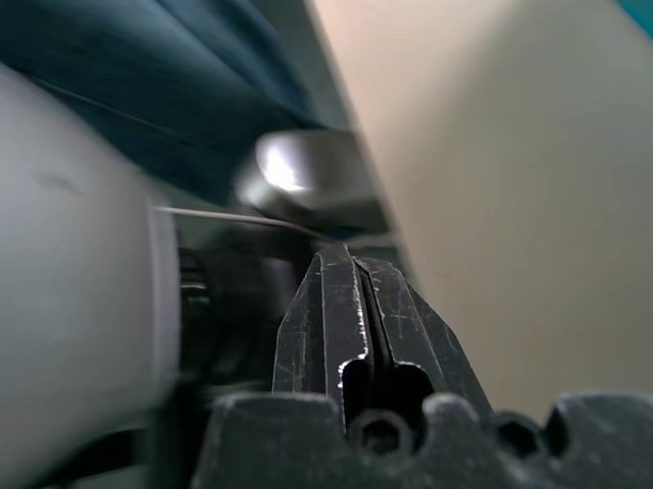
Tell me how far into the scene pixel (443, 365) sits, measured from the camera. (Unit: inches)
2.4 in
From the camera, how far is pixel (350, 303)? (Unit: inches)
2.7 in
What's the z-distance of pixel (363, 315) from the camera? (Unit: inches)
2.6 in
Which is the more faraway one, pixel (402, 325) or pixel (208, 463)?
pixel (402, 325)
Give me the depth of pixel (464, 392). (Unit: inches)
2.3 in
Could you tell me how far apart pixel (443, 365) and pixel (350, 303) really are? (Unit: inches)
0.7 in
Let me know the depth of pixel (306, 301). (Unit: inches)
2.8 in
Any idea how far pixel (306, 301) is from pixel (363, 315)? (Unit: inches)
0.4 in
